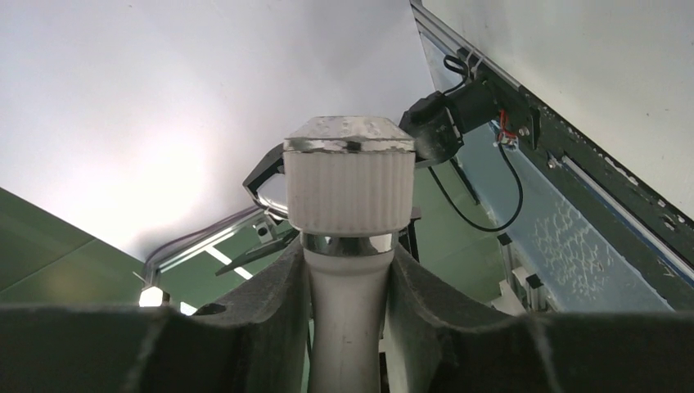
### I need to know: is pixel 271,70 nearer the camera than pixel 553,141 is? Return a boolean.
False

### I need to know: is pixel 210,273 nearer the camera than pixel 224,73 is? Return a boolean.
False

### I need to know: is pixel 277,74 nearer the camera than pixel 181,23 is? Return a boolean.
False

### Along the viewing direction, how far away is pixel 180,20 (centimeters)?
About 61.9cm.

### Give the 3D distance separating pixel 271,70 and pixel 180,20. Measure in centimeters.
About 18.1cm.

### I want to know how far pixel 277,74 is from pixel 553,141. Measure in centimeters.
About 53.7cm.

